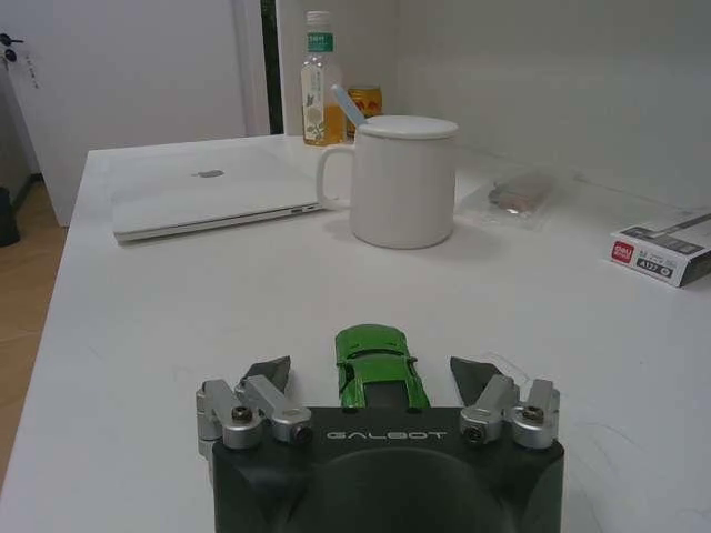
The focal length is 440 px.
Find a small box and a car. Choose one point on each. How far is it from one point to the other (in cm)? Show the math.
Small box: pixel (667, 250), depth ≈ 31.1 cm
Car: pixel (380, 364), depth ≈ 19.6 cm
Difference across the image ≈ 22.2 cm
Depth difference = 31.1 - 19.6 = 11.5 cm
Total distance = √(difference across the image² + depth difference²) = √(22.2² + 11.5²) = 25.0 cm
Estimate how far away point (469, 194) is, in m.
0.510
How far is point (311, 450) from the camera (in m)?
0.116
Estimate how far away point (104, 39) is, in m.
1.975
